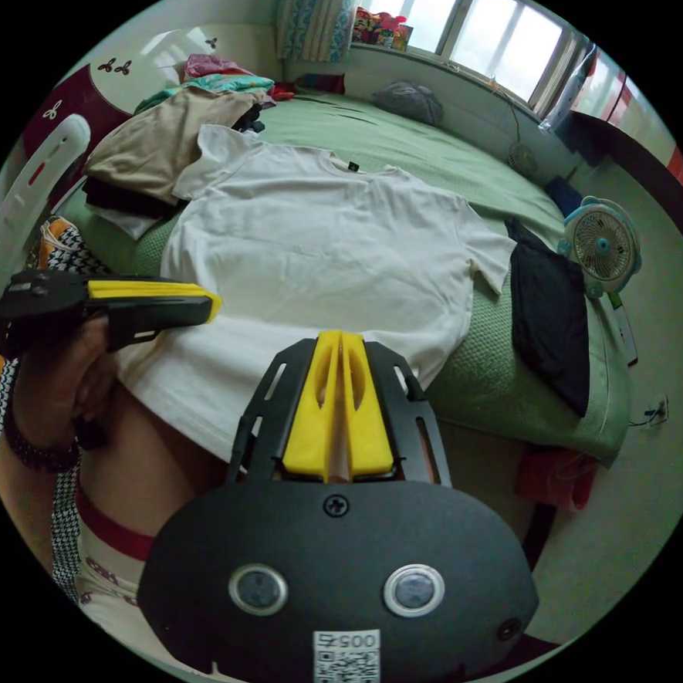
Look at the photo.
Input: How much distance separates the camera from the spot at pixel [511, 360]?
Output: 0.281m.
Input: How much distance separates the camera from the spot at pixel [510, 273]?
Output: 0.352m.
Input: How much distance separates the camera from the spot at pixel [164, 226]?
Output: 0.297m.
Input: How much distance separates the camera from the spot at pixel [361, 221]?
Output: 0.339m.
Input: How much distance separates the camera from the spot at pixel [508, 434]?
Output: 0.317m.
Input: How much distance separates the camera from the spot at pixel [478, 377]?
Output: 0.285m.
